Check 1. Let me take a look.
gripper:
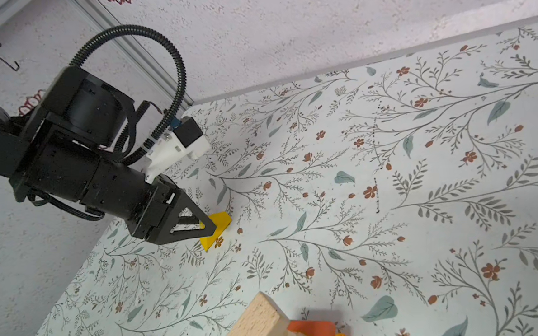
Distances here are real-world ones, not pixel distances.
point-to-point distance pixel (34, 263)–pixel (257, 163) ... 545 mm.
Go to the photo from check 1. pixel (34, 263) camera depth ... 702 mm.
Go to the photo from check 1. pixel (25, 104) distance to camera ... 707 mm.
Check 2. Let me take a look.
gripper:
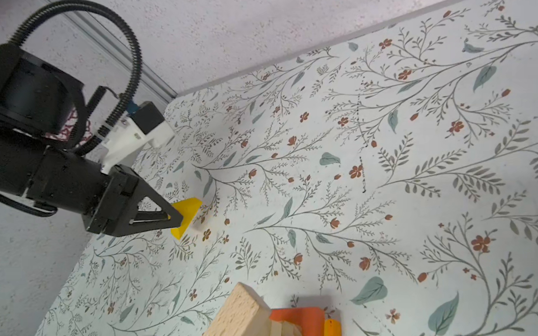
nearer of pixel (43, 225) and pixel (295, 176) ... Pixel (295, 176).
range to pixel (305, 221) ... 340 mm.
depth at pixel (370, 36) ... 441 mm.
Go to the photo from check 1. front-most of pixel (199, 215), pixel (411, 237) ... Pixel (411, 237).
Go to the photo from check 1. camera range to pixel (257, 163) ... 514 mm.
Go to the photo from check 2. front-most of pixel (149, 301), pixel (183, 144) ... Pixel (149, 301).
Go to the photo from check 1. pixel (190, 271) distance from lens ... 459 mm.
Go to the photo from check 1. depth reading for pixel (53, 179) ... 343 mm.
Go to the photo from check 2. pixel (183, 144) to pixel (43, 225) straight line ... 352 mm.
